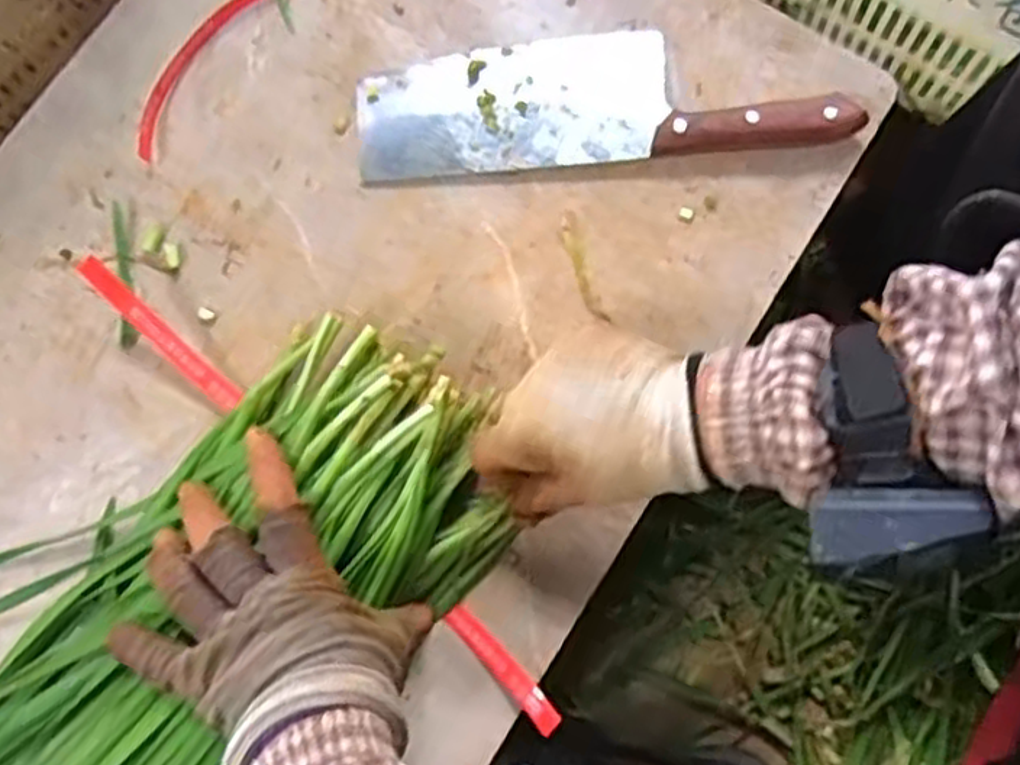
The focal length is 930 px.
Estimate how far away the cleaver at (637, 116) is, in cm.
52.9
